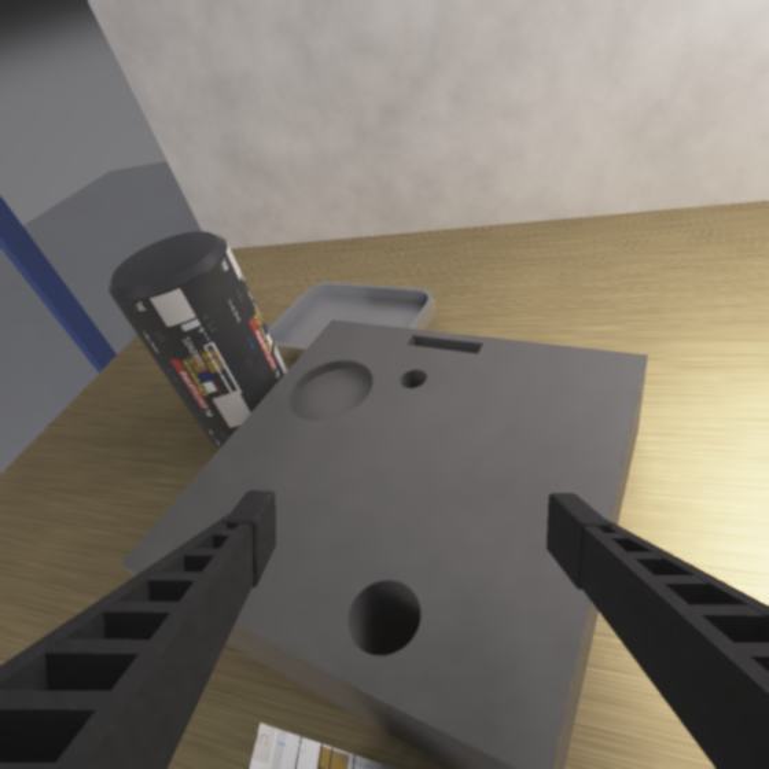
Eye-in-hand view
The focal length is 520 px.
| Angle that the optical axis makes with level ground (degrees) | 40 |
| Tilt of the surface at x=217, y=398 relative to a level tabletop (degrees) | 90 |
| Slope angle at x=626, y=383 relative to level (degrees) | 0 |
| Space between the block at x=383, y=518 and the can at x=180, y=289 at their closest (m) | 0.018 |
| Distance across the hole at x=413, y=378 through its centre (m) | 0.014 |
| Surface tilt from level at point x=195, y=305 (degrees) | 90 |
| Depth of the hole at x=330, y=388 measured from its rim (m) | 0.006 |
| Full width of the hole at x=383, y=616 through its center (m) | 0.026 |
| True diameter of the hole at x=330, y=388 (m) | 0.047 |
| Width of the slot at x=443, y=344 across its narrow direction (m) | 0.009 |
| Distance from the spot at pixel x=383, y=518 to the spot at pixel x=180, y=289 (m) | 0.149 |
